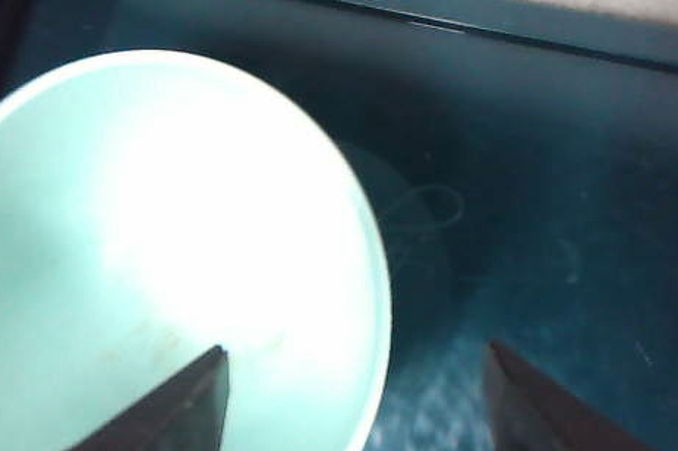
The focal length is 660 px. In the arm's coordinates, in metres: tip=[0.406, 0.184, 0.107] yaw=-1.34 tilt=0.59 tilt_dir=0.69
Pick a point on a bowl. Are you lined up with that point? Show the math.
Bowl: pixel (144, 210)
Spot straight below the gripper: (375, 360)
Gap right in the picture ~ -0.082 m
Gap up in the picture ~ 0.039 m
Picture right, in the arm's axes = (cos(yaw), sin(yaw)) = (cos(-1.34), sin(-1.34)) = (0.229, -0.973)
Picture up, in the arm's axes = (-sin(yaw), cos(yaw)) = (0.973, 0.229)
Move = gap right * picture right + gap up * picture up = -0.082 * (0.229, -0.973) + 0.039 * (0.973, 0.229) = (0.019, 0.089) m
New position = tip + move = (0.406, 0.184) + (0.019, 0.089) = (0.425, 0.273) m
Distance to move = sqrt(0.019**2 + 0.089**2) = 0.091 m
Lined up (within 0.02 m)? 0.091 >= 0.02, so no
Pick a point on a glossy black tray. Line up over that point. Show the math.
Glossy black tray: pixel (583, 180)
Spot straight below the gripper: (375, 360)
Gap right in the picture ~ 0.045 m
Gap up in the picture ~ 0.047 m
Picture right, in the arm's axes = (cos(yaw), sin(yaw)) = (cos(-1.34), sin(-1.34)) = (0.229, -0.973)
Picture up, in the arm's axes = (-sin(yaw), cos(yaw)) = (0.973, 0.229)
Move = gap right * picture right + gap up * picture up = 0.045 * (0.229, -0.973) + 0.047 * (0.973, 0.229) = (0.056, -0.033) m
New position = tip + move = (0.406, 0.184) + (0.056, -0.033) = (0.462, 0.151) m
Distance to move = sqrt(0.056**2 + (-0.033)**2) = 0.065 m
Lined up to begin with (within 0.02 m)? 0.065 >= 0.02, so no
